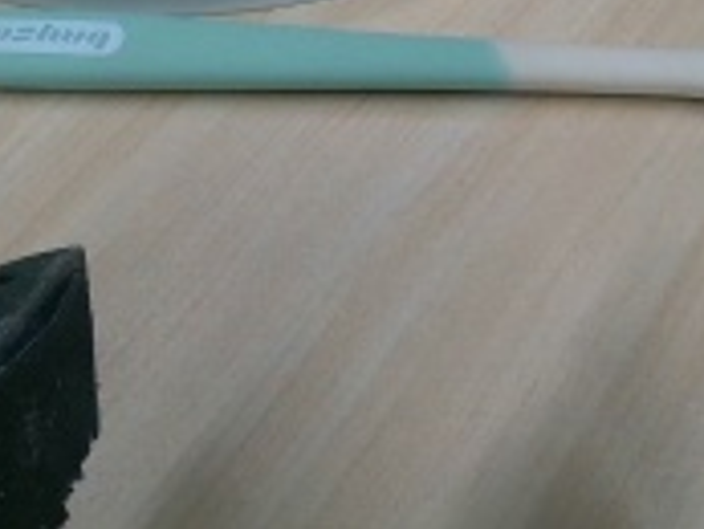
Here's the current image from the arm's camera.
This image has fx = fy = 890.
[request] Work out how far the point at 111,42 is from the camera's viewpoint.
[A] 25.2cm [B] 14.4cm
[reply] [B]
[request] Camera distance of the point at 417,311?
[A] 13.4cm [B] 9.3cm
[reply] [A]
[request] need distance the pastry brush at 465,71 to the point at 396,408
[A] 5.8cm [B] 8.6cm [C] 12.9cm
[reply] [A]
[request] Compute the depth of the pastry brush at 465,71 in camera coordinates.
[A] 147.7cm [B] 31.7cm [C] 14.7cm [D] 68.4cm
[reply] [C]
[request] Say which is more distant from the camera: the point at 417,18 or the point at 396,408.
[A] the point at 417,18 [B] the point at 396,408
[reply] [A]
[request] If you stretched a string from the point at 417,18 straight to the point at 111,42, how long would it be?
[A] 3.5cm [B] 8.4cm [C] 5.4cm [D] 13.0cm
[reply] [C]
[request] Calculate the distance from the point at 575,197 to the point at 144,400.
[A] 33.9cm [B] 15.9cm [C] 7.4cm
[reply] [C]
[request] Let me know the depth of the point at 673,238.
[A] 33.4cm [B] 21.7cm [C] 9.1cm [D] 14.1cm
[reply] [D]
